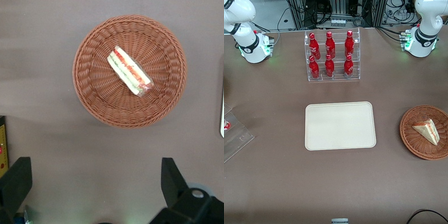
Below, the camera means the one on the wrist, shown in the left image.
Say the move that gets the fingers lined up with the sandwich at x=128, y=71. (Unit: inches)
1.9 inches to the right and 1.4 inches up.

Which way should I jog the tool to line it up with the basket at x=92, y=101, left or right?
Left.

What advance is still needed to bring the fingertips level with the sandwich at x=128, y=71 in inches?
About 14.8 inches.

How far ahead of the fingertips is the basket at x=92, y=101, measured along the gripper's pointing direction in inches?
About 17.5 inches.

